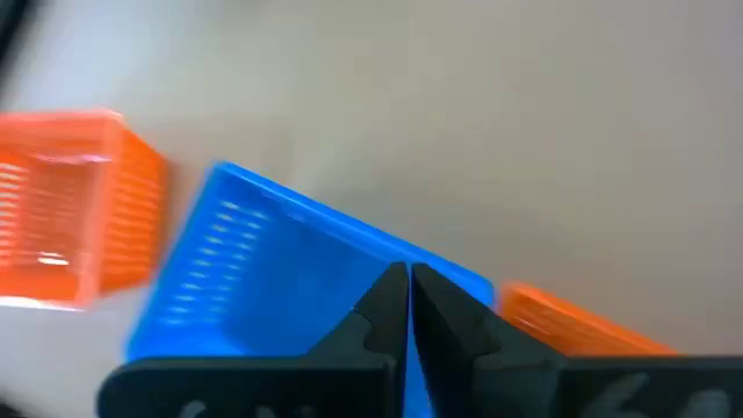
<question>Picture-wise, does getting the blue basket at (274, 262) to the orange basket at (81, 168) require moving it down or up?</question>
<answer>Up.</answer>
<question>which direction does the blue basket at (274, 262) need to be dragged to reach the orange basket at (81, 168), right or left?</question>
<answer>Left.</answer>
<question>If the gripper were moved 27 centimeters forward, would its fingertips pass beyond the blue basket at (274, 262)?</question>
<answer>Yes.</answer>
